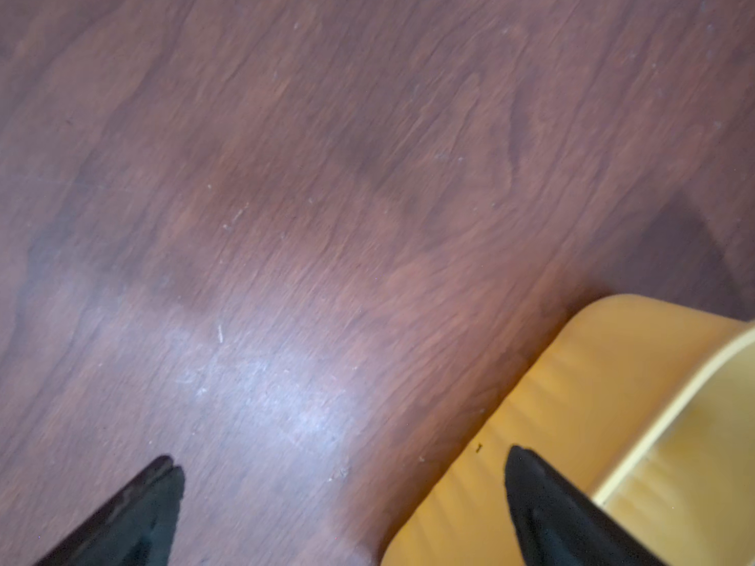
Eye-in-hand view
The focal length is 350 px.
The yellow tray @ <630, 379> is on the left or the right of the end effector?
right
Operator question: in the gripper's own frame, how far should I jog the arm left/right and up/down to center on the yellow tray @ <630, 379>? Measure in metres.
0.126 metres right and 0.026 metres down
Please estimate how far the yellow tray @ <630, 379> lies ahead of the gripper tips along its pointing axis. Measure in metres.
0.054 metres
